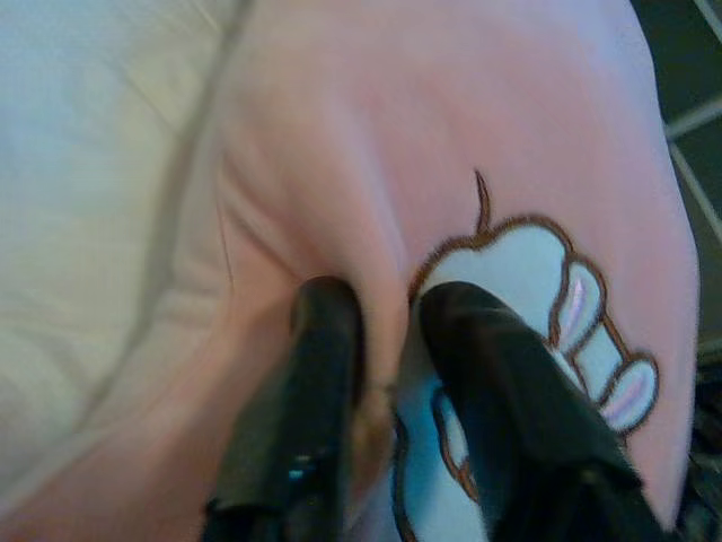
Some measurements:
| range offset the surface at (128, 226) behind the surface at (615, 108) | 2.8 centimeters. |
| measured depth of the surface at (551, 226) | 12.4 centimeters. |
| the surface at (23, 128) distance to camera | 15.1 centimeters. |
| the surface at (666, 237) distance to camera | 14.0 centimeters. |
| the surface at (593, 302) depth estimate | 12.6 centimeters. |
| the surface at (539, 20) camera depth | 13.1 centimeters. |
